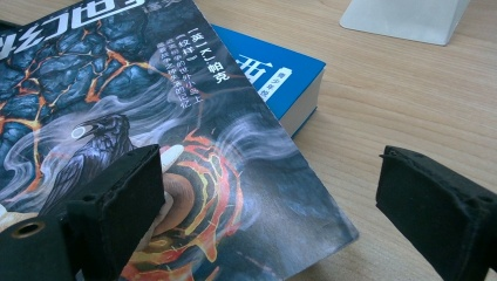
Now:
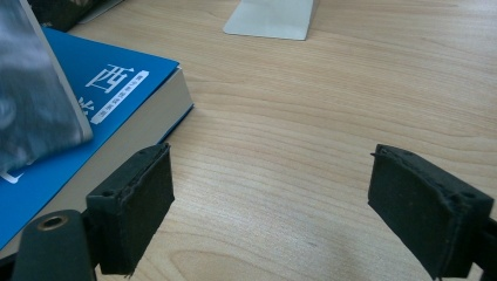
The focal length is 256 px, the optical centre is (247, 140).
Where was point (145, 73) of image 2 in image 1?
[288, 71]
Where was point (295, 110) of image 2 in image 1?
[442, 131]
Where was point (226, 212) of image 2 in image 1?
[368, 242]
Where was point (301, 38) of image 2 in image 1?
[441, 42]
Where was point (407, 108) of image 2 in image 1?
out of view
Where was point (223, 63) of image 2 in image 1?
[344, 63]
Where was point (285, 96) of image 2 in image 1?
[427, 112]
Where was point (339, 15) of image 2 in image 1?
[490, 17]
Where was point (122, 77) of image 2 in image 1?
[260, 72]
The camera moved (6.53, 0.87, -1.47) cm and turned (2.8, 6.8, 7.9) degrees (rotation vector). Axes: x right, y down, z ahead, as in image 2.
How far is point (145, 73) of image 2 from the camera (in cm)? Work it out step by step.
In image 1: (288, 71)
Lens distortion: small
Without the rotation = (288, 71) rotated by (-2.8, -6.8, -7.9) degrees = (248, 82)
Parallax in x = 248 - 145 = 103 px
Pixels from centre = 248 - 247 = 1 px
Depth = (focal length · move right - pixels from centre · move ahead) / parallax = (256 · 6.53 - 1 · (-1.47)) / 103 = (1671.68 - (-1.47)) / 103 = 1673.15 / 103 = 16.2 cm
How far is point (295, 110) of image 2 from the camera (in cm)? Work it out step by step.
In image 1: (442, 131)
Lens distortion: small
Without the rotation = (442, 131) rotated by (-2.8, -6.8, -7.9) degrees = (395, 121)
Parallax in x = 395 - 295 = 100 px
Pixels from centre = 395 - 247 = 148 px
Depth = (focal length · move right - pixels from centre · move ahead) / parallax = (256 · 6.53 - 148 · (-1.47)) / 100 = (1671.68 - (-217.56)) / 100 = 1889.24 / 100 = 18.9 cm
